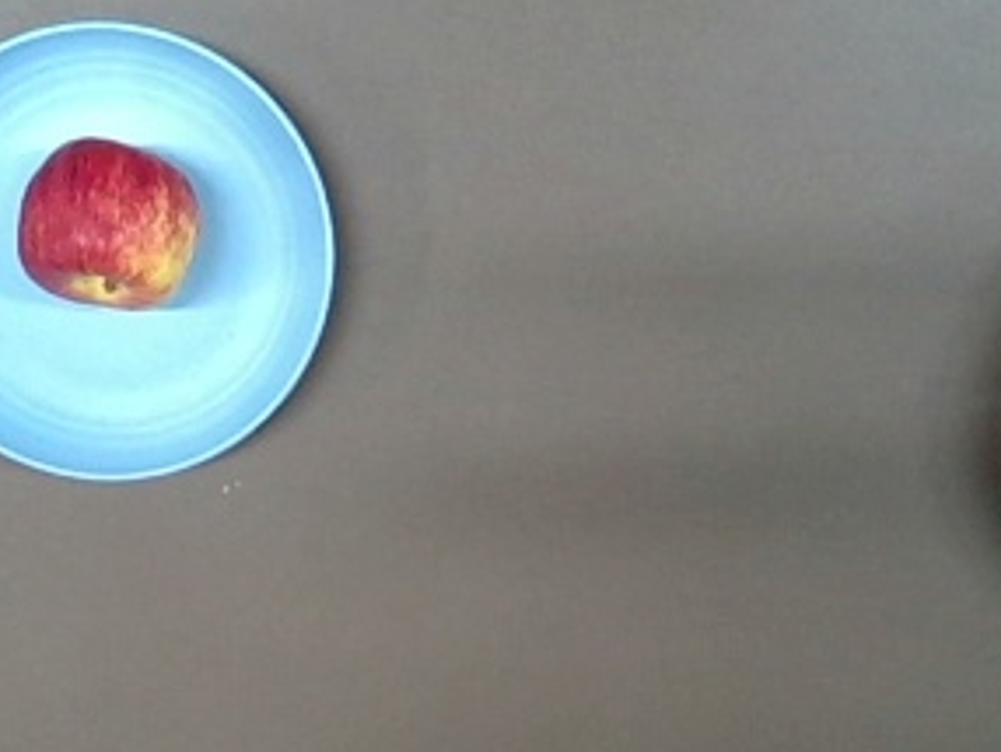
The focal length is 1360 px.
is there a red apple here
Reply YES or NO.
YES.
